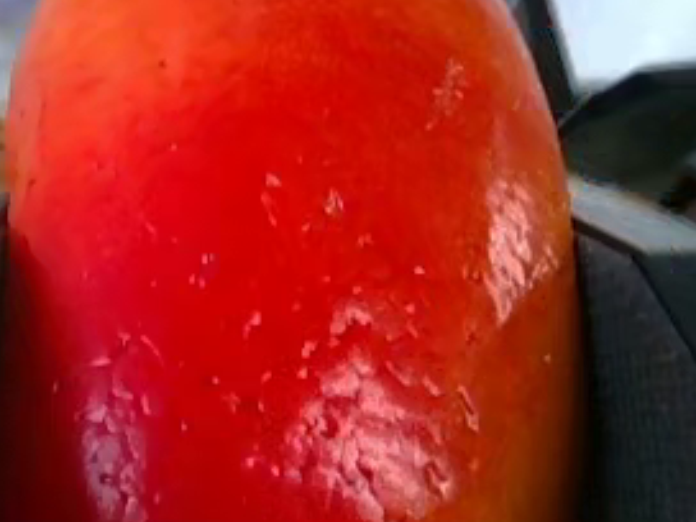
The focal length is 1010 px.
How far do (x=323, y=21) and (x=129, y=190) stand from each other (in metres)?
0.021

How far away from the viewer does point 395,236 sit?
0.077m

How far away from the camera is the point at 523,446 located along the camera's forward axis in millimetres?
80

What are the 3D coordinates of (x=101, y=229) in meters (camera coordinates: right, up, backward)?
(-0.019, 0.002, -0.076)

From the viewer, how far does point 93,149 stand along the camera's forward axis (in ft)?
0.259

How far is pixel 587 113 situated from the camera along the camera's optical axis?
0.203 m

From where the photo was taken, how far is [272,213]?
0.247 feet

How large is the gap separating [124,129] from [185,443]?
0.97 inches

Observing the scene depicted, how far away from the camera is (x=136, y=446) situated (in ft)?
0.241

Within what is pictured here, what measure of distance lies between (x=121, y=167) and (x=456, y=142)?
2.6 cm

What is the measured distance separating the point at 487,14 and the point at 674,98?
0.433ft

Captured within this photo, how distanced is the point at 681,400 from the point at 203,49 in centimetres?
4.3

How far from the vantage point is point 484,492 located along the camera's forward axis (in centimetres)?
7.8

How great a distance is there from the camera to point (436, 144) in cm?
8.0

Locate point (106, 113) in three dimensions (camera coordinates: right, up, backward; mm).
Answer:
(-19, 12, -80)

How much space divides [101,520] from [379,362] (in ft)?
0.077

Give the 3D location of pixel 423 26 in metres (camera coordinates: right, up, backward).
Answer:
(0.006, 0.019, -0.084)

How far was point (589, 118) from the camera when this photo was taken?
0.203m
